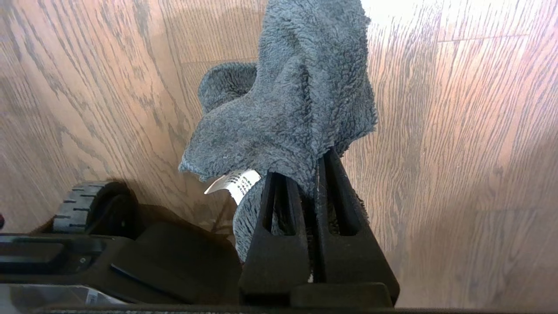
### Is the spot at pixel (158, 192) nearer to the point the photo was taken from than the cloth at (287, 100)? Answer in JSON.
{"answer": false}

